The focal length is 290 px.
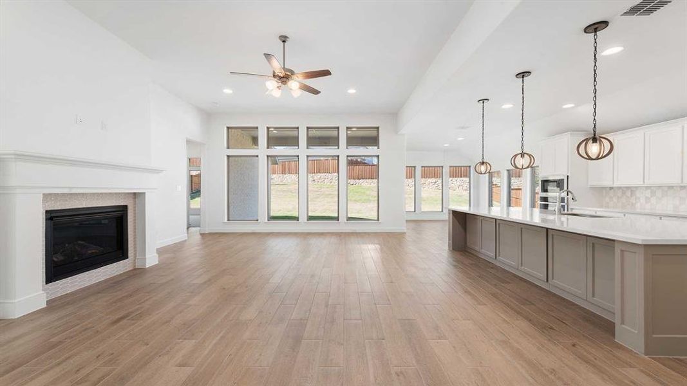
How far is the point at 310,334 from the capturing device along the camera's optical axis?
233cm

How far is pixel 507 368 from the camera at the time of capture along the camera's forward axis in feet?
6.16

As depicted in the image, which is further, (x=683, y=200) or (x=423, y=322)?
(x=683, y=200)

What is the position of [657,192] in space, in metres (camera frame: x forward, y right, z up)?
(5.40, 5.90, 0.02)

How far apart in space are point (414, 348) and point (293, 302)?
1.37m

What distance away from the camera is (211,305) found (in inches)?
115

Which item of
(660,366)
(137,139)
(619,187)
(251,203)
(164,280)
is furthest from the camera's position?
(251,203)

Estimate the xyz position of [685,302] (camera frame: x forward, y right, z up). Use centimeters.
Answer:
(204, 243, -78)

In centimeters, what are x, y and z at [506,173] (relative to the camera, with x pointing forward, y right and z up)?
(976, 554, 67)

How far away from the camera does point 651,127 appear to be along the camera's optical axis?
16.7 ft

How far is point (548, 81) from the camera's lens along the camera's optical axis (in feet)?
14.0

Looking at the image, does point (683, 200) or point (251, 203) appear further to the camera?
point (251, 203)

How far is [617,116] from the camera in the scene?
18.0 ft

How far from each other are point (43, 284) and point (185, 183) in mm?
3940

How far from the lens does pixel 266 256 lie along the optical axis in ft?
16.9

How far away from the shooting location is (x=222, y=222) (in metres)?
8.05

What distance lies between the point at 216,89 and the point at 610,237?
6.65 metres

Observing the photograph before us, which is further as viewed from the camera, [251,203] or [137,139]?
[251,203]

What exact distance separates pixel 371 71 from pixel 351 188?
12.5 ft

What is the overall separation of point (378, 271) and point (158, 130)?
5317 millimetres

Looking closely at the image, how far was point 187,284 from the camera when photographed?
3.63m

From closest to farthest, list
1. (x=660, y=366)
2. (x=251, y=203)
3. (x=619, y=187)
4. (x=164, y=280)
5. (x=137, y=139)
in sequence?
(x=660, y=366) < (x=164, y=280) < (x=137, y=139) < (x=619, y=187) < (x=251, y=203)

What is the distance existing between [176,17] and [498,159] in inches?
389
